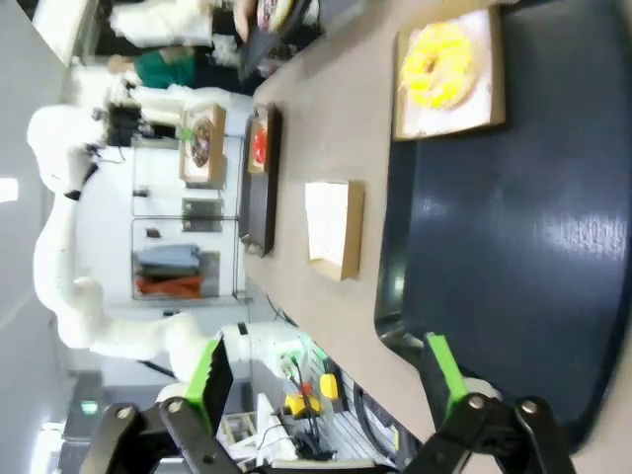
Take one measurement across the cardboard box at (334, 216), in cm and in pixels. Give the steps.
Physical size ≈ 14.5 cm
Endpoints: (334, 182), (334, 279)
Apparent size = 279 - 182 = 97 px
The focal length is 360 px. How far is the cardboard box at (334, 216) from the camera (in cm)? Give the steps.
Distance = focal length * physical size / apparent size = 360 * 14.5 / 97 = 53.8 cm
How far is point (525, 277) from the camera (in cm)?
26.2
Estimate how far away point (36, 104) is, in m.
2.392
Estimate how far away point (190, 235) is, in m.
3.953
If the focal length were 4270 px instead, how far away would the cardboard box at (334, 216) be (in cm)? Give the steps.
Distance = focal length * physical size / apparent size = 4270 * 14.5 / 97 = 638.3 cm
